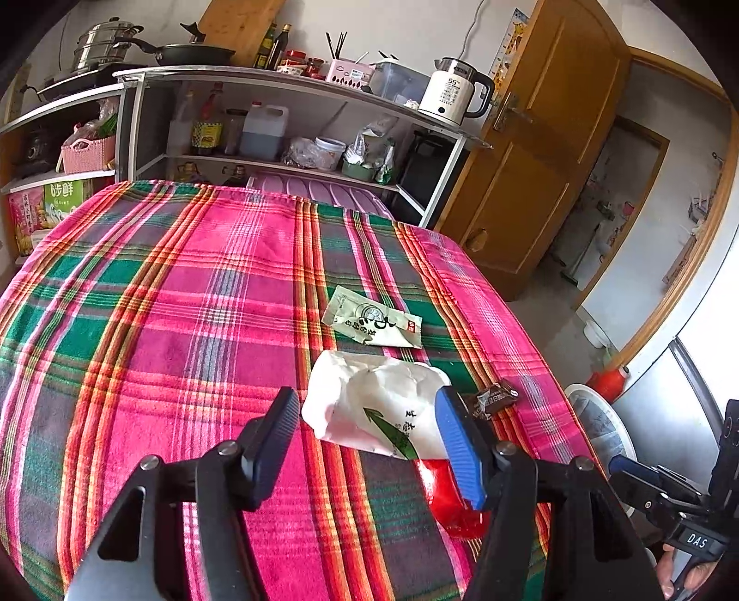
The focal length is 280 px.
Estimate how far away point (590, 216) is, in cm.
246.2
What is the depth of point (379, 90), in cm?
76.5
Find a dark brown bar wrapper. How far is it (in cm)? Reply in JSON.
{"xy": [497, 397], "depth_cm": 20.3}
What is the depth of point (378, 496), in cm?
13.1
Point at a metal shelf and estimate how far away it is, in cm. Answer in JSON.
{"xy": [298, 79], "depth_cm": 51.7}
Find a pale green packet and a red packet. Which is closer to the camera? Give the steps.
Pale green packet: pixel (374, 318), depth ≈ 23.8 cm
Red packet: pixel (450, 490), depth ≈ 12.7 cm
Comparison: 12.7 < 23.8
Answer: red packet
